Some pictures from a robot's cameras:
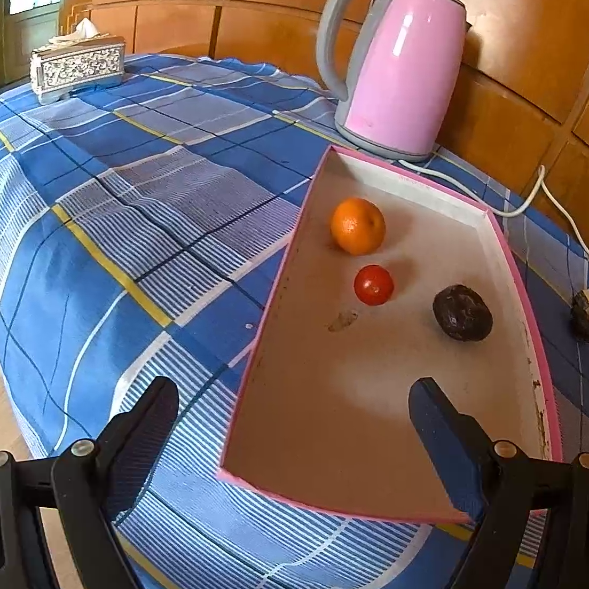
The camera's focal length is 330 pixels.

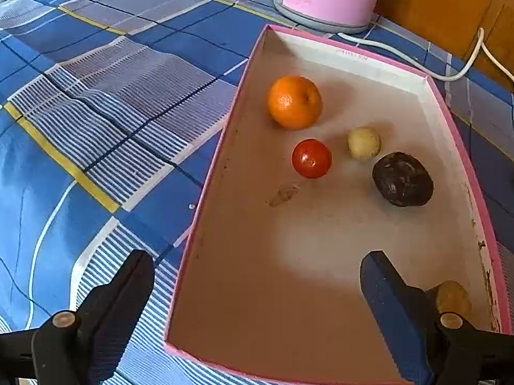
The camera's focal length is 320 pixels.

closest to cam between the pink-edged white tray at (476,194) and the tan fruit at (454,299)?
tan fruit
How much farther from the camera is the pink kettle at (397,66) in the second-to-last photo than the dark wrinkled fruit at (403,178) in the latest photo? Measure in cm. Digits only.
10.7
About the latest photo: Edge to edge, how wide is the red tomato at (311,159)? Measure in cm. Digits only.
2.6
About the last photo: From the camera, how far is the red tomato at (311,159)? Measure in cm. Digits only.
19.8
